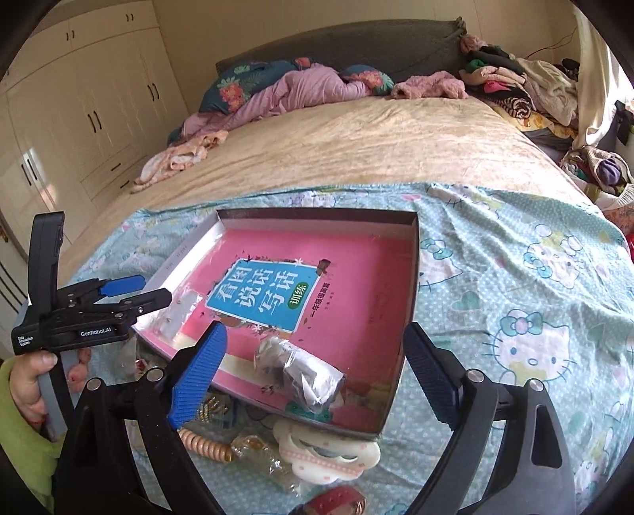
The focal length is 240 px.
Is the spot at (x=325, y=455) farther from the camera than the spot at pixel (x=321, y=249)? Nope
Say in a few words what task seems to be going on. Sorting small items into a box
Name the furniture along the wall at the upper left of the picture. White wardrobe with dark handles
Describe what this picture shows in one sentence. Black hand-held grippers are held over a bed with a pink-lined open box and small accessories on a light blue Hello Kitty cloth, with rumpled bedding, piled clothes and white wardrobes behind.
